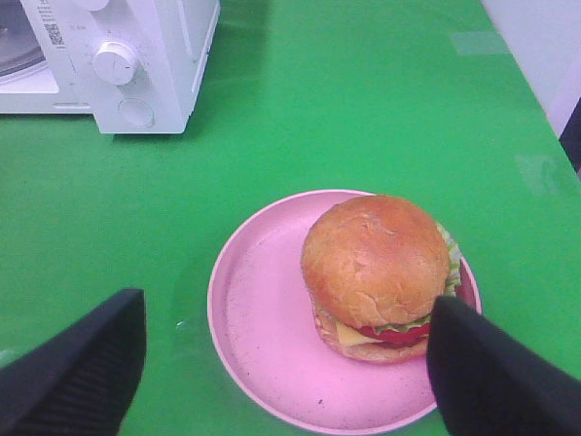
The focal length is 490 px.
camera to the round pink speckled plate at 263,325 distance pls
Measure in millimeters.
I'd say 387 millimeters.

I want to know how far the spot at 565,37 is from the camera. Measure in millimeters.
About 526 millimeters.

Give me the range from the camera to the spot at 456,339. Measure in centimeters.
Roughly 11.2 centimeters from the viewpoint.

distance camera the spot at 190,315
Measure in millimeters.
About 401 millimeters.

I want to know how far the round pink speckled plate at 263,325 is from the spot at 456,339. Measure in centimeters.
My estimate is 28.7 centimeters.

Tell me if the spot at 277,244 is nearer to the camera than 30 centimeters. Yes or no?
No

